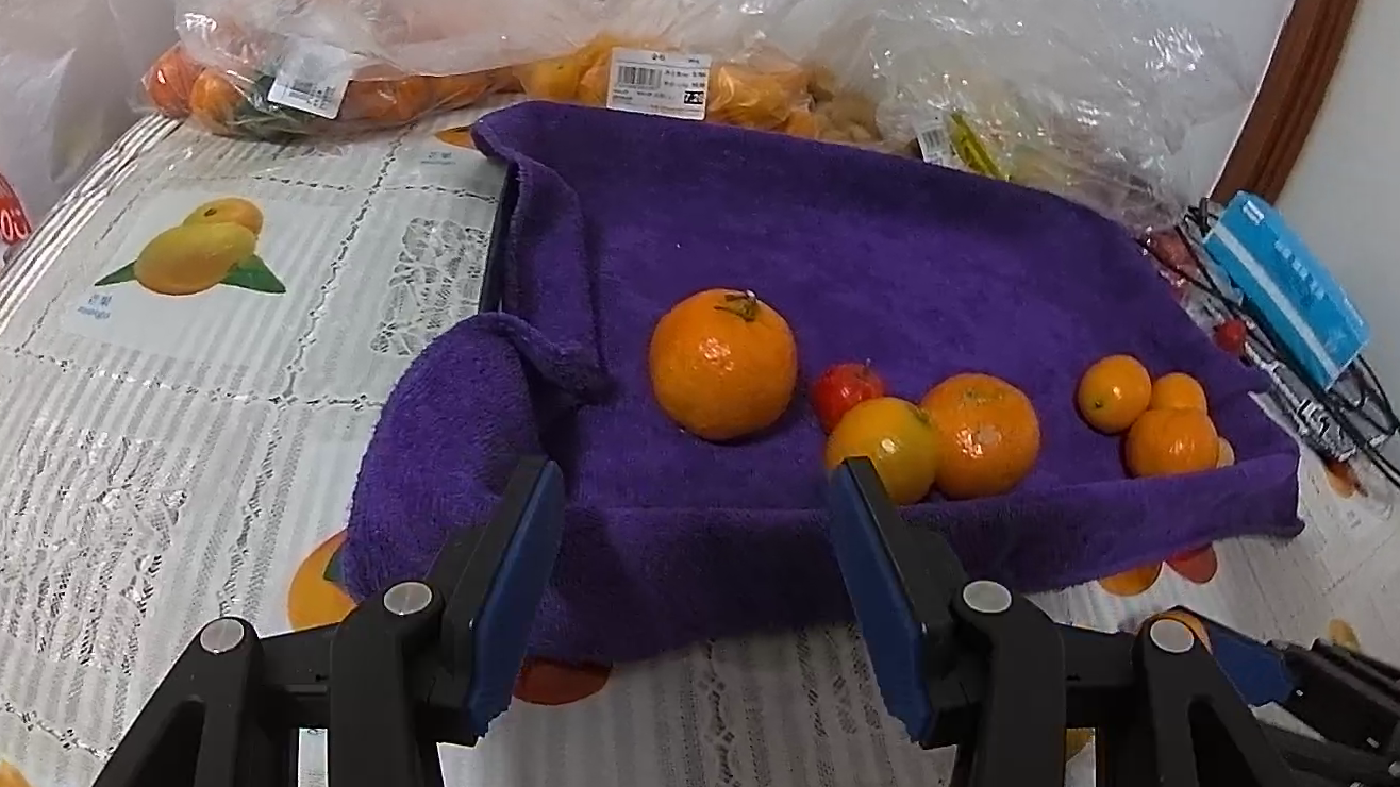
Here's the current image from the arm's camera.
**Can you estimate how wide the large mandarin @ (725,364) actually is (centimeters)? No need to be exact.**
4cm.

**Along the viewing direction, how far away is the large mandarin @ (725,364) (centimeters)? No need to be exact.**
18cm.

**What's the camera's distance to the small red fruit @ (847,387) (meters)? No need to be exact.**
0.20m.

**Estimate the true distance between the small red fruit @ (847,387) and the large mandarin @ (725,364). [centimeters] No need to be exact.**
5cm.

